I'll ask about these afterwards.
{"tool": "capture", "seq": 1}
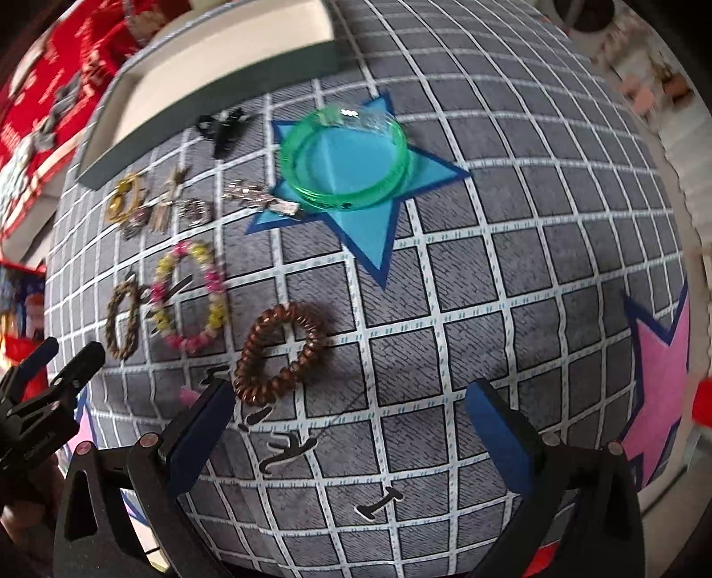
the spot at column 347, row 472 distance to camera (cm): 16.6
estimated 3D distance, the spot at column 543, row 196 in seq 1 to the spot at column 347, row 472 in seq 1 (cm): 24.9
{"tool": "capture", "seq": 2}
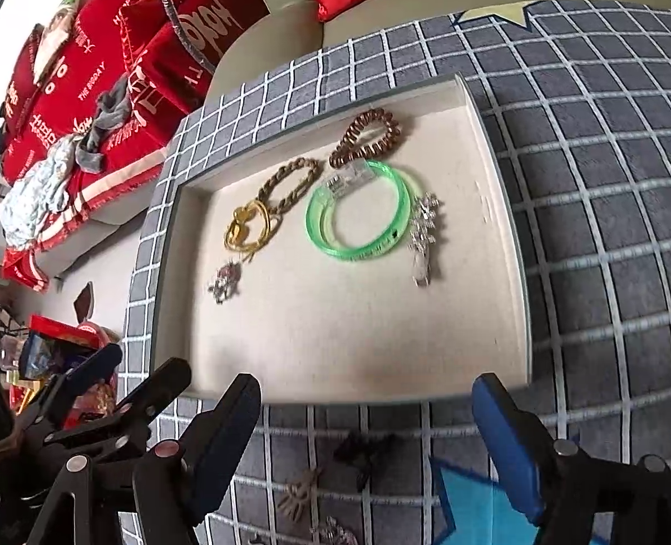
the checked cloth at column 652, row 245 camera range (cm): 14.0
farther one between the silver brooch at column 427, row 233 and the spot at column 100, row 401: spot at column 100, row 401
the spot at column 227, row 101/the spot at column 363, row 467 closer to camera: spot at column 363, row 467
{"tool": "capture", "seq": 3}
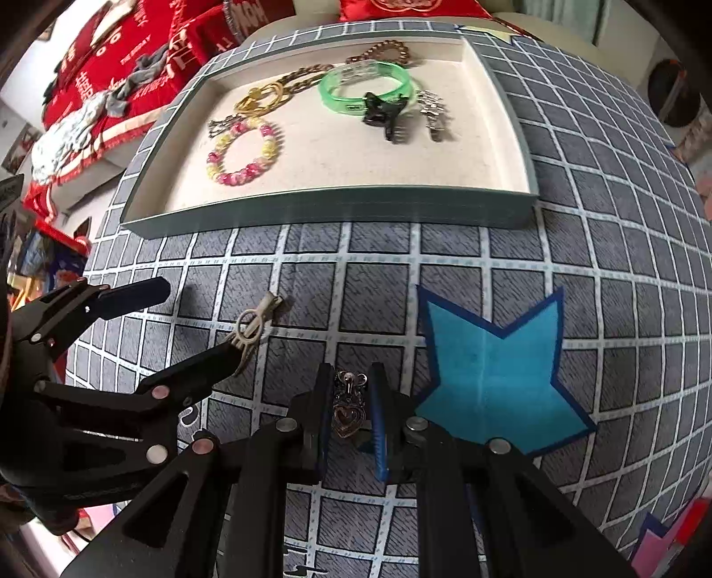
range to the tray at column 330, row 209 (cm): 14.4
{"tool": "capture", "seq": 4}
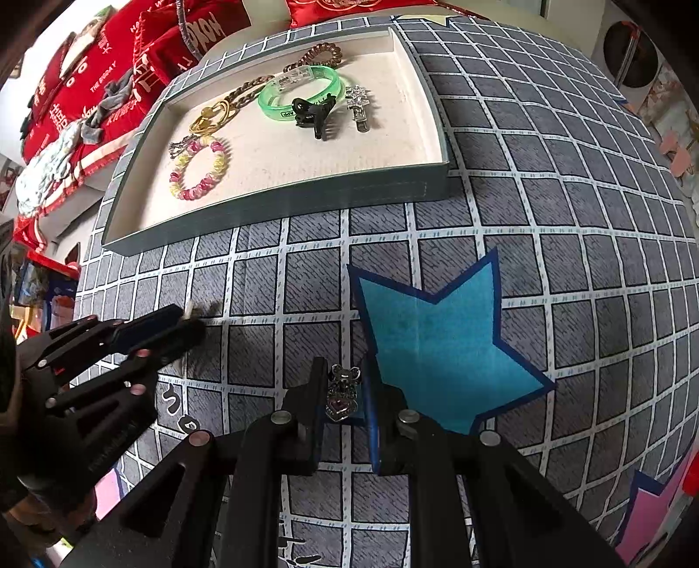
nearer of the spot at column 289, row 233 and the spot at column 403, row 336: spot at column 403, row 336
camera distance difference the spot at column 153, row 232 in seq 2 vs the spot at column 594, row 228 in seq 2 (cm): 23.4
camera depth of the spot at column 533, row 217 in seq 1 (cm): 15.9
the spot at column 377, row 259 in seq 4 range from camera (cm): 15.0
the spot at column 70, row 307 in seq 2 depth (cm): 190.8
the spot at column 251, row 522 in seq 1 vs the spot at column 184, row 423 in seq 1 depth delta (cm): 9.9
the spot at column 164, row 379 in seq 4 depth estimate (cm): 16.9
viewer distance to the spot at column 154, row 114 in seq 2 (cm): 77.2
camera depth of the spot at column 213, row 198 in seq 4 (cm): 18.7
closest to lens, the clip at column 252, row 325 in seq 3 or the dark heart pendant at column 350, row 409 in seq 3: dark heart pendant
